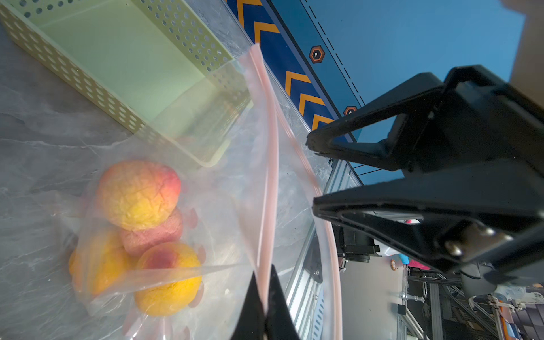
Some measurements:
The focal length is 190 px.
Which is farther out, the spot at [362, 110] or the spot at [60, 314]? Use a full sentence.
Between the spot at [362, 110] and the spot at [60, 314], the more distant from the lens is the spot at [60, 314].

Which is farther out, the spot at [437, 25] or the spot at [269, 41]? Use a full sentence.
Between the spot at [437, 25] and the spot at [269, 41], the more distant from the lens is the spot at [269, 41].

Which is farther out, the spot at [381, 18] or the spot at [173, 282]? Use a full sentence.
Between the spot at [381, 18] and the spot at [173, 282], the more distant from the lens is the spot at [381, 18].

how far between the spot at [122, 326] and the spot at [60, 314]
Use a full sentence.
The straight-line distance between the spot at [122, 326] and the spot at [60, 314] is 6.5 cm.

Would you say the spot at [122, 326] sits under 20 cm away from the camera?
no

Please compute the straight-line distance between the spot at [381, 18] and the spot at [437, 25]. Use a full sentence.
distance from the spot at [381, 18] to the spot at [437, 25] is roughly 11.5 cm

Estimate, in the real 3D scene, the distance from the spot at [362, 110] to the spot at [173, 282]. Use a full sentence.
The distance separating the spot at [362, 110] and the spot at [173, 282] is roughly 21.9 cm.

